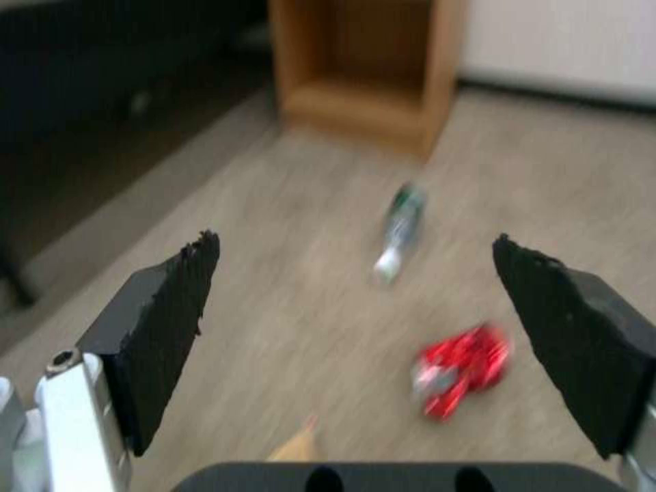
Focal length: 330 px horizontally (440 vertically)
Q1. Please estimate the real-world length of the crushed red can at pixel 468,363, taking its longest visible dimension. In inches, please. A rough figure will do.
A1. 5

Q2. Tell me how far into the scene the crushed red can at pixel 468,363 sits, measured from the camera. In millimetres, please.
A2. 399

